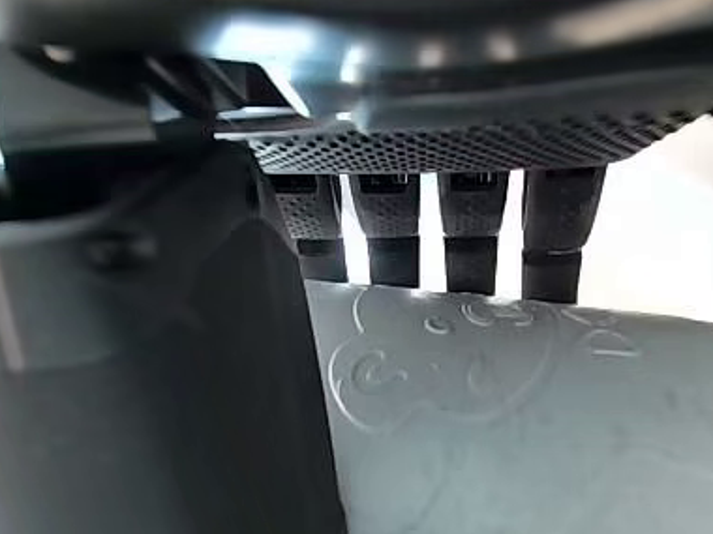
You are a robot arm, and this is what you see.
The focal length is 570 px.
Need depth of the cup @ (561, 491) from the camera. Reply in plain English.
Seen from the camera, the cup @ (561, 491) lies at a depth of 8.4 cm.

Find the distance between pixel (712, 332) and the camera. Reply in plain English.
The camera's distance to pixel (712, 332) comes out to 10.4 cm.

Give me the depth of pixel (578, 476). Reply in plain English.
The camera's distance to pixel (578, 476) comes out to 8.5 cm.

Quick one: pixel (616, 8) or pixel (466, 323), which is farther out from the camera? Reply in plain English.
Comparing pixel (616, 8) and pixel (466, 323), the more distant object is pixel (466, 323).

